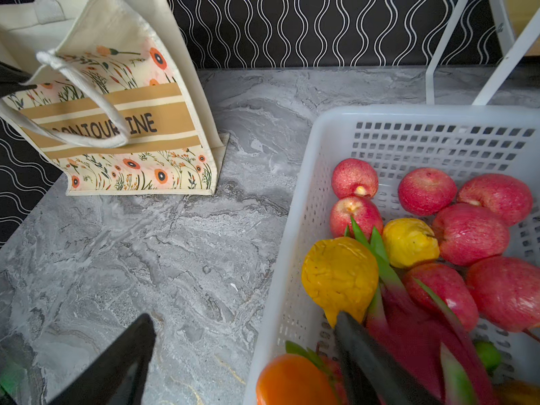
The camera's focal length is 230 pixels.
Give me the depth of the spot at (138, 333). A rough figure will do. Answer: approx. 0.08 meters
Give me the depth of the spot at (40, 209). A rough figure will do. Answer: approx. 0.45 meters
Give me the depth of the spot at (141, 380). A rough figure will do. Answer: approx. 0.08 meters
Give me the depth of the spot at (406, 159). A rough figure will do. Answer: approx. 0.32 meters
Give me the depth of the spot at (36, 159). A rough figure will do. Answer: approx. 0.49 meters
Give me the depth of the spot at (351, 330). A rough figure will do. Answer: approx. 0.09 meters
